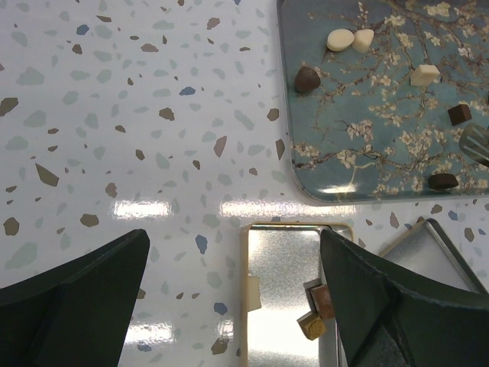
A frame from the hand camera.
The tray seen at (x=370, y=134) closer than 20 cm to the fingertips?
no
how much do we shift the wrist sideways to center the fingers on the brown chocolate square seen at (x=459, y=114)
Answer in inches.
11.7 in right, more or less.
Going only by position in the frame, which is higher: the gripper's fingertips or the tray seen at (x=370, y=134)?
In the frame, the tray seen at (x=370, y=134) appears higher than the gripper's fingertips.
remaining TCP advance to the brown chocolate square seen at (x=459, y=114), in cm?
That'd be 25.8 cm.
